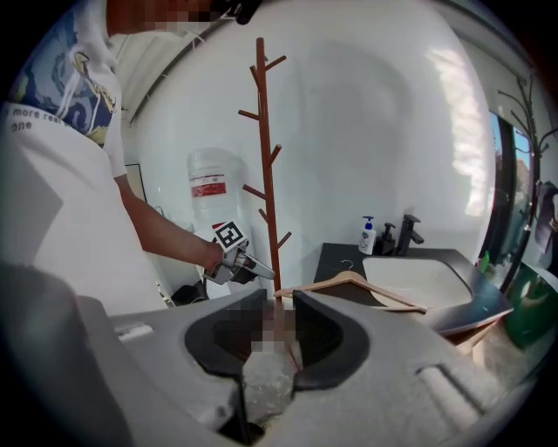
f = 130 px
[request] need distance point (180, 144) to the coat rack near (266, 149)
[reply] 105.5 centimetres
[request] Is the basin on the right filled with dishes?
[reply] No, it isn't.
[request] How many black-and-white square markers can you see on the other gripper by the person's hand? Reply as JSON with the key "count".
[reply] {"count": 1}
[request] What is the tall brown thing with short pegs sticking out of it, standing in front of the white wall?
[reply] It is a wooden coat rack.
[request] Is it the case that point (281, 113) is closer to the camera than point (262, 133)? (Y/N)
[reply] N
